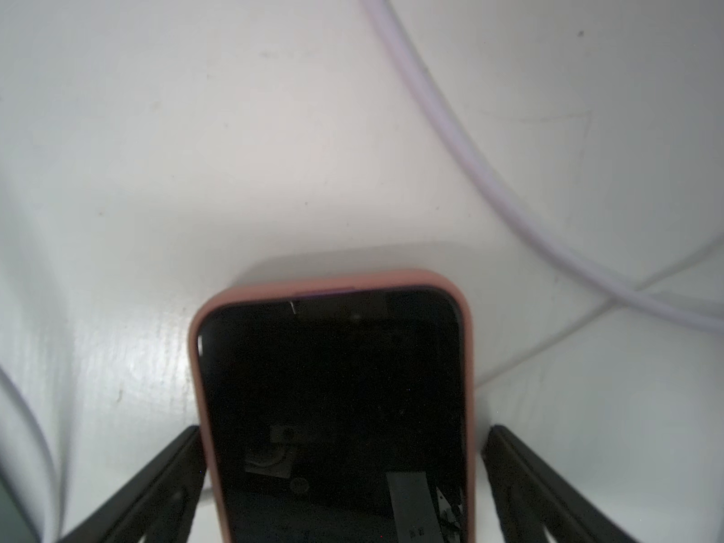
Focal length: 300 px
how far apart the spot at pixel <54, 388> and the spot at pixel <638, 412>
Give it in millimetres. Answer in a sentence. The 3D distance between the spot at pixel <54, 388> and the spot at pixel <638, 412> comes to 182 millimetres.
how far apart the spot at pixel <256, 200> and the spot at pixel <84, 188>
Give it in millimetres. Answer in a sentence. The 3D distance between the spot at pixel <256, 200> and the spot at pixel <84, 188> comes to 48 millimetres.
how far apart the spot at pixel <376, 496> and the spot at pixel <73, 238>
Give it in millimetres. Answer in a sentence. The 3D distance between the spot at pixel <376, 496> and the spot at pixel <73, 238> comes to 112 millimetres.
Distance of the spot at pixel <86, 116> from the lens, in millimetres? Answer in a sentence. The camera sees the spot at pixel <86, 116> at a depth of 78 millimetres.
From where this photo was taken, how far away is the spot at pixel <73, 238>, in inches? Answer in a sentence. The spot at pixel <73, 238> appears at a camera distance of 3.2 inches.
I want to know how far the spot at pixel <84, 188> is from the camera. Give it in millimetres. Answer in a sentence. The z-distance from the camera to the spot at pixel <84, 188> is 80 millimetres.
